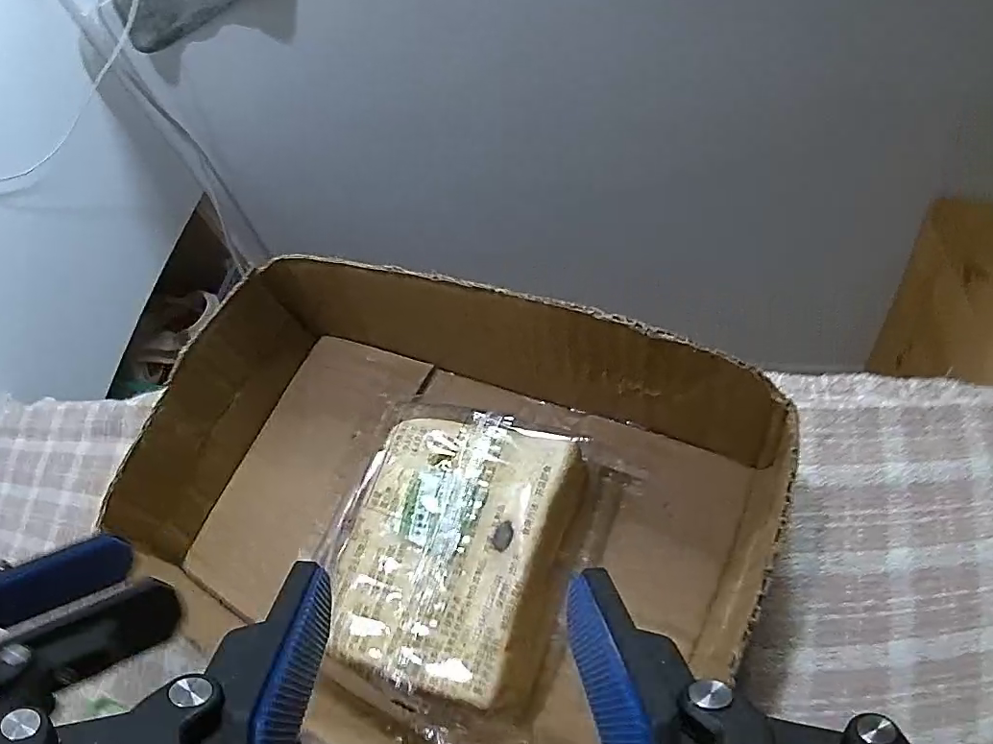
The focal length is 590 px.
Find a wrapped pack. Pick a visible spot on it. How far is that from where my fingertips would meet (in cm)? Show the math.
Where the fingertips would meet: pixel (448, 592), depth ≈ 12.9 cm
Wrapped pack: pixel (455, 563), depth ≈ 21.0 cm
Forward = object depth − fingertip depth = 21.0 − 12.9 = 8.1 cm
Right of the fingertips ≈ 0.3 cm
Down from the fingertips ≈ 1.2 cm
Straight-line distance = √(forward² + right² + down²) = √(8.1² + 0.3² + 1.2²) = 8.2 cm
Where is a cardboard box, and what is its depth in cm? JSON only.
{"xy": [249, 323], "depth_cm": 29.4}
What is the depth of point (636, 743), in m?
0.075
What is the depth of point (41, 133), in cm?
47.0
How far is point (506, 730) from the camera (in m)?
0.202
